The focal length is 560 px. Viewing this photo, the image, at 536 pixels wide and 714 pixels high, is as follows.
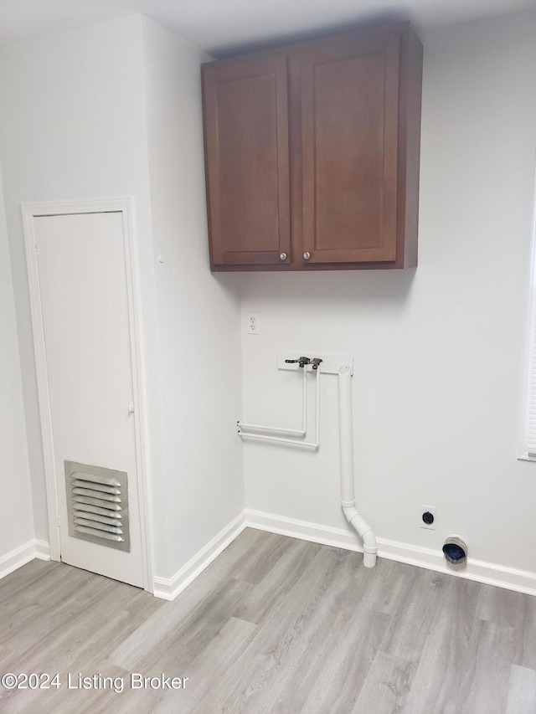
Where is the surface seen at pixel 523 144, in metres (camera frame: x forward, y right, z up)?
(2.27, 1.04, 0.87)

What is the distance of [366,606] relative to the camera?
8.13ft

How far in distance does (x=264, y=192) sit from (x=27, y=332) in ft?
4.37

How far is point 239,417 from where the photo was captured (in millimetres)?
3100

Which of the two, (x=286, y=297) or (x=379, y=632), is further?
(x=286, y=297)

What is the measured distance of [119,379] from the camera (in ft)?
8.21

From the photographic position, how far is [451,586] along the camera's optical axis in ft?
8.52

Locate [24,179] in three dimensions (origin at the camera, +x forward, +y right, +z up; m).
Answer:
(2.54, -1.11, 0.81)

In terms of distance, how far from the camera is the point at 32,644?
2.28 m

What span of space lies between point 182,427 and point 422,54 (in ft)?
6.38

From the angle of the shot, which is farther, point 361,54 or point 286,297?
point 286,297

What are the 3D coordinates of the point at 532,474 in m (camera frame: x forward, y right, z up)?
(2.46, 1.17, -0.52)

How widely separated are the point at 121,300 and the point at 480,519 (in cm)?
192

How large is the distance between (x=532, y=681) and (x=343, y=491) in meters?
1.12

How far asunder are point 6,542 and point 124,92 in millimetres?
2190

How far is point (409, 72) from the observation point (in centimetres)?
218

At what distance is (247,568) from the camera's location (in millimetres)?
2793

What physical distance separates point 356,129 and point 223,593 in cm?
213

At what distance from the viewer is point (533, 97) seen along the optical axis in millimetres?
2225

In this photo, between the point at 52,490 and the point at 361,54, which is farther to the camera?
the point at 52,490

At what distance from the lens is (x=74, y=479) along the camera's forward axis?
2.73 meters
